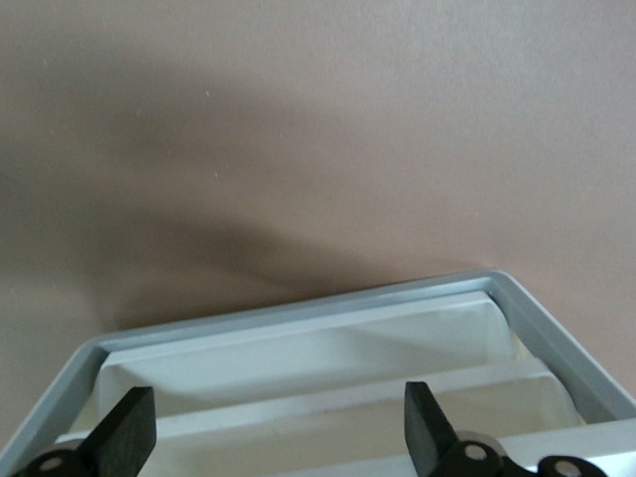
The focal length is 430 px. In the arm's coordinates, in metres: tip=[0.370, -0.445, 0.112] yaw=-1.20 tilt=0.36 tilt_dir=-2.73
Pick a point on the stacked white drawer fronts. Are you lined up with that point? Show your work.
Stacked white drawer fronts: at (317, 363)
Where the gripper would land: (289, 251)
Offset right in the image ≈ 0.017 m
Offset up in the image ≈ -0.062 m
Image right, in the arm's axes = (cos(yaw), sin(yaw)) = (cos(-1.20), sin(-1.20)) = (0.362, -0.932)
Image up, in the arm's axes = (-sin(yaw), cos(yaw)) = (0.932, 0.362)
Move = offset right · image right + offset up · image up = 0.017 · (0.362, -0.932) + (-0.062) · (0.932, 0.362) = (-0.052, -0.038) m
Target = tip + move = (0.370, -0.445) + (-0.052, -0.038) = (0.318, -0.483) m
Length of the move = √((-0.052)² + (-0.038)²) = 0.064 m
Lined up (within 0.02 m)? 0.064 ≥ 0.02, so no
